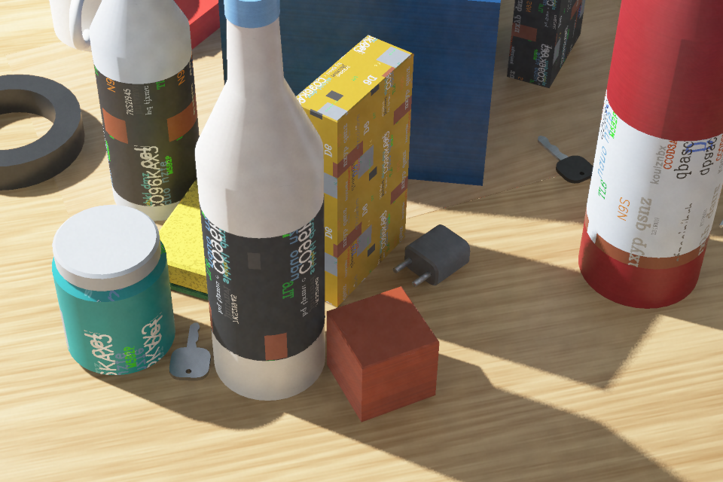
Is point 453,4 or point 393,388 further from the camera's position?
point 453,4

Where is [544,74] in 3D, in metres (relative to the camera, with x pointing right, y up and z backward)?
(0.153, 0.139, -1.165)

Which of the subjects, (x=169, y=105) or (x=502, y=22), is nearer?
(x=169, y=105)

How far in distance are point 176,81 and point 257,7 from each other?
9.75 inches

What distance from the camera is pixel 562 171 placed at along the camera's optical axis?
1092 millimetres

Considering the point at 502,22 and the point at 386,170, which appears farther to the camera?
the point at 502,22

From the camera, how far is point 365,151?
0.922 meters

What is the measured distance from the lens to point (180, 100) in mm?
987

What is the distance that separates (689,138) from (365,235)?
0.767 feet

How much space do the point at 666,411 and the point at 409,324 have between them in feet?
0.598

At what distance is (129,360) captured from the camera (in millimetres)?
926

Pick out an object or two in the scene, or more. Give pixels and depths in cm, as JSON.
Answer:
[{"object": "jar", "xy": [113, 289], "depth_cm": 88.2}]

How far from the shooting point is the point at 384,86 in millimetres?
906

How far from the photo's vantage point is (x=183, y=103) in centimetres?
99.2

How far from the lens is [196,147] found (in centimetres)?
82.1

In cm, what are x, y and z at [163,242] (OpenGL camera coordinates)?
(-14.1, -0.1, -99.4)

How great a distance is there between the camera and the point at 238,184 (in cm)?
79.8

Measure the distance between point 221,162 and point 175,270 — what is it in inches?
7.95
